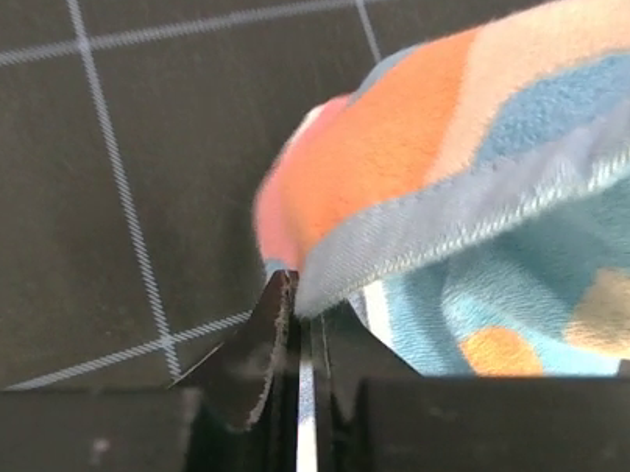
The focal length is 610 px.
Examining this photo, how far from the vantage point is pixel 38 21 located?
212mm

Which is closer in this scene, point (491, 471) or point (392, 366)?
point (491, 471)

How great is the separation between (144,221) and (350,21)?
0.116 meters

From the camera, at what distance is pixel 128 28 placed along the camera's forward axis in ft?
0.724

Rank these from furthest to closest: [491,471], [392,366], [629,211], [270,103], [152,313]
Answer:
1. [270,103]
2. [152,313]
3. [629,211]
4. [392,366]
5. [491,471]

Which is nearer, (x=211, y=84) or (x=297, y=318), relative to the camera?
(x=297, y=318)

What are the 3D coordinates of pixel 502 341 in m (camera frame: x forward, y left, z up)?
(0.160, -0.049, -0.028)

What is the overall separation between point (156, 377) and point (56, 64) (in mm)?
114

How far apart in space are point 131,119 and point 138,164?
1.7 centimetres

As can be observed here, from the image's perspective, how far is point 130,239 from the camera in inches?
8.27

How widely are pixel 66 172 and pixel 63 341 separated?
0.057 m

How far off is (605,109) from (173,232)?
0.155m

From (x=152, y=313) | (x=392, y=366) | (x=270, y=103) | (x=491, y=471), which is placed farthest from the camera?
(x=270, y=103)

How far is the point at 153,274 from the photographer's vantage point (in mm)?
211

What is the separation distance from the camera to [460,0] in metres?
0.263

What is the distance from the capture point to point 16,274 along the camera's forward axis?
0.198 metres

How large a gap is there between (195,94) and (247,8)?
0.041 metres

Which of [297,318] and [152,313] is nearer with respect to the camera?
[297,318]

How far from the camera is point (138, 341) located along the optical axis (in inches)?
8.11

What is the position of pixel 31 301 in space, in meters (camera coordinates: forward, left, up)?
(0.198, 0.092, -0.021)

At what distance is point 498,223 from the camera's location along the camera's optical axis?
0.316 ft

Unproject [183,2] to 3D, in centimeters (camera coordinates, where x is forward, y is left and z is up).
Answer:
(22.8, 5.0, 8.8)

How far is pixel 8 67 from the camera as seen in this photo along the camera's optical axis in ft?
0.680
